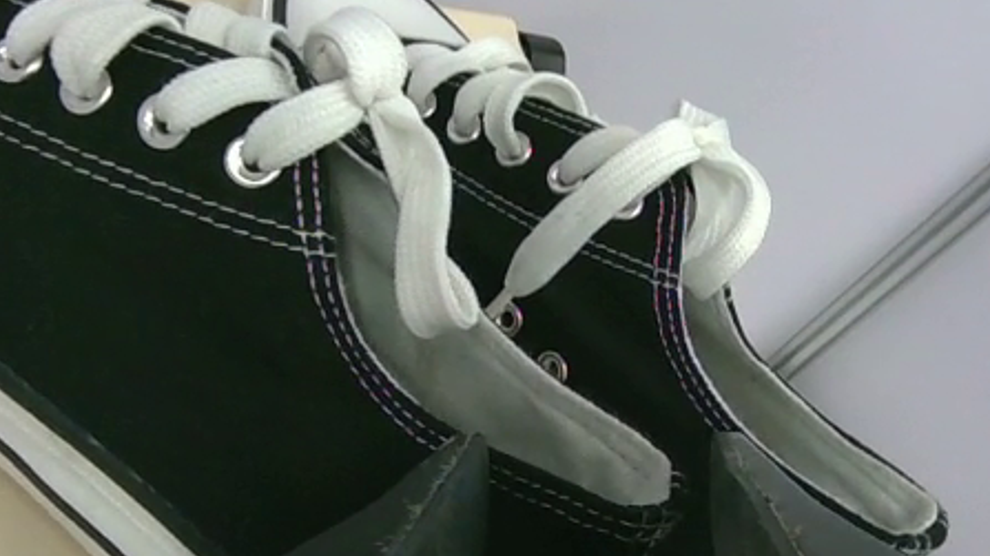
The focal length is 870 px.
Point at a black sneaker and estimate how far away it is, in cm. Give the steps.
Location: (109, 282)
Edge pixels: (30, 489), (403, 78)
Span in pixels = √((403 - 30)² + (489 - 78)²) = 555 px
True span ≈ 10.0 cm
Depth = focal length × true span / span in pixels = 870 × 10.0 / 555 = 15.7 cm
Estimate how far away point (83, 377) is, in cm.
14.9
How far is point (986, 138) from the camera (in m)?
0.81
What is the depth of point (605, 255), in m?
0.20
